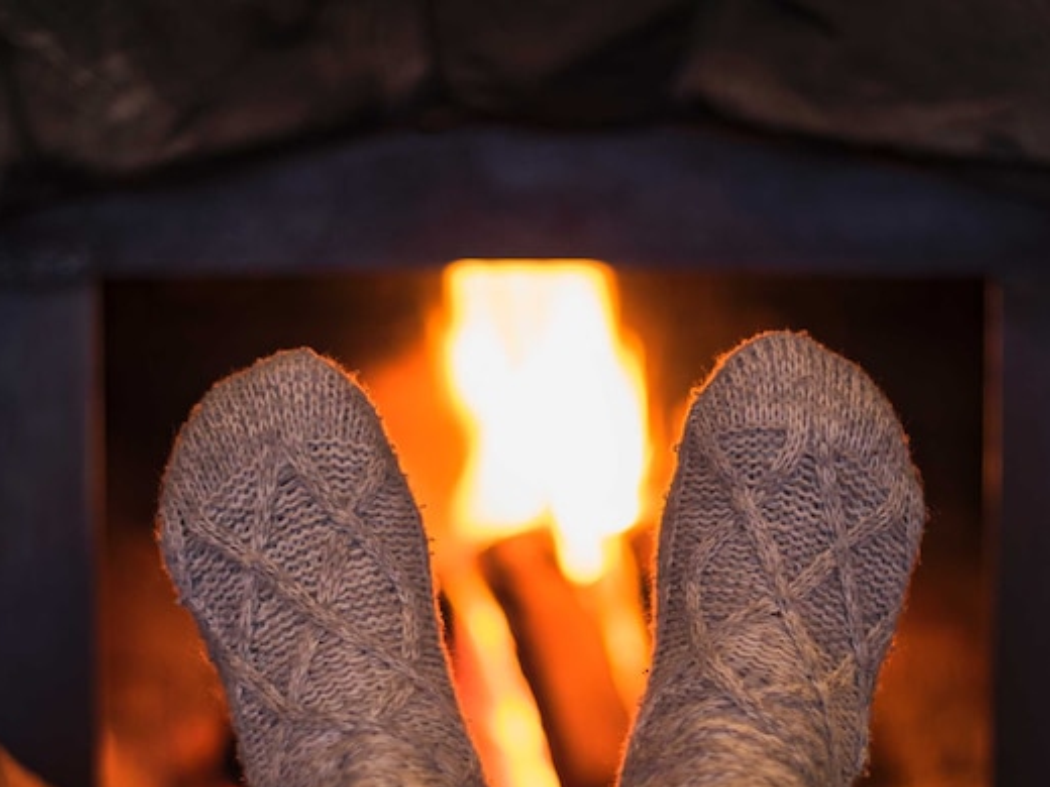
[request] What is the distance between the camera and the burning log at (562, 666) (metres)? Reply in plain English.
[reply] 1.97 meters.
